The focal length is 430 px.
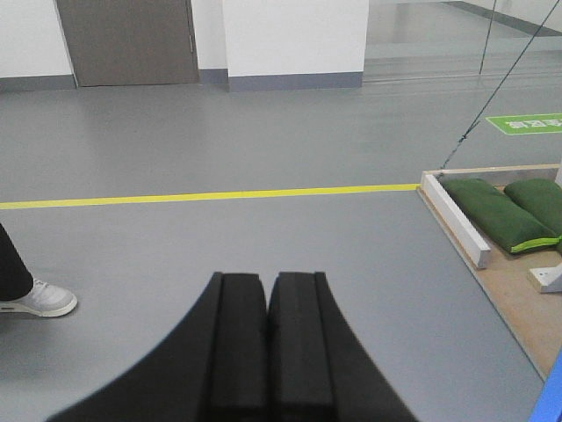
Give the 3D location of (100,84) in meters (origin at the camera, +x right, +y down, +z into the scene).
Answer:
(-1.274, -0.799, 3.283)

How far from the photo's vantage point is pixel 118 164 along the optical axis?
217.5cm

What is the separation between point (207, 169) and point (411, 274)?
42.87 inches

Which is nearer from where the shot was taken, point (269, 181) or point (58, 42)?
point (269, 181)

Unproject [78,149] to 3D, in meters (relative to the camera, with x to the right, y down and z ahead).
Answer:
(-1.031, -0.229, 2.354)

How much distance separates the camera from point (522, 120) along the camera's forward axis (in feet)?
8.15

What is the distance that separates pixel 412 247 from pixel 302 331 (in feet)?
4.98

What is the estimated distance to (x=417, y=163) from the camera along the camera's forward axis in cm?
206.3

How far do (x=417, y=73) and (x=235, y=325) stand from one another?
11.102 feet

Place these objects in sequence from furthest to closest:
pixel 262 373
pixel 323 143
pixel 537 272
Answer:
1. pixel 323 143
2. pixel 537 272
3. pixel 262 373

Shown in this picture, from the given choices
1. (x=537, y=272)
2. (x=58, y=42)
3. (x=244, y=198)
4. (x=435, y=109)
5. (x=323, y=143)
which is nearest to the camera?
(x=537, y=272)

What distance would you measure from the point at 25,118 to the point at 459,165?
8.448 ft

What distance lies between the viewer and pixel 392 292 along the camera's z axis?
4.421 feet

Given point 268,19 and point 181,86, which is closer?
point 268,19

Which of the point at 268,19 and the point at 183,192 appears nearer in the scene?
the point at 183,192

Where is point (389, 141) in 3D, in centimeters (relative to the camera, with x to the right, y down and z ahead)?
(62.0, -26.5, 229.0)

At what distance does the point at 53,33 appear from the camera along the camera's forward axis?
10.152 ft

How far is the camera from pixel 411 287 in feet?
4.46

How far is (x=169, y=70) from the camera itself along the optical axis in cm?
323.6

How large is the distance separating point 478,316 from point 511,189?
690 mm

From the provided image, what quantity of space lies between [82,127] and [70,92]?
29.04 inches

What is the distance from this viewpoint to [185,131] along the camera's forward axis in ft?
8.26

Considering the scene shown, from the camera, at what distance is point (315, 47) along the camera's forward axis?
295.8cm
